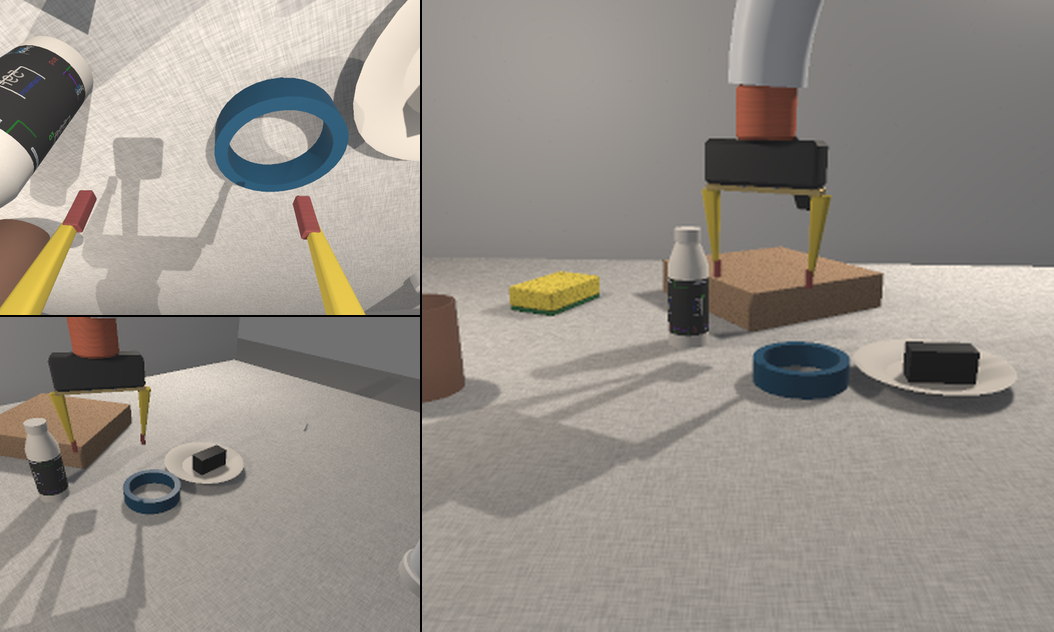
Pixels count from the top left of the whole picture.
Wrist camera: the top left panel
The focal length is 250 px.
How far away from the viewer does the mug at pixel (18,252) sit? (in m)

0.296 m

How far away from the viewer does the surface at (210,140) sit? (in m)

0.209 m

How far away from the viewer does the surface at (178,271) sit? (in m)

0.422 m

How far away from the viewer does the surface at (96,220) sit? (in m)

0.310 m

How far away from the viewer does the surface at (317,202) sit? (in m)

0.267 m

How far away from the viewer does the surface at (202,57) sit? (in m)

0.159 m

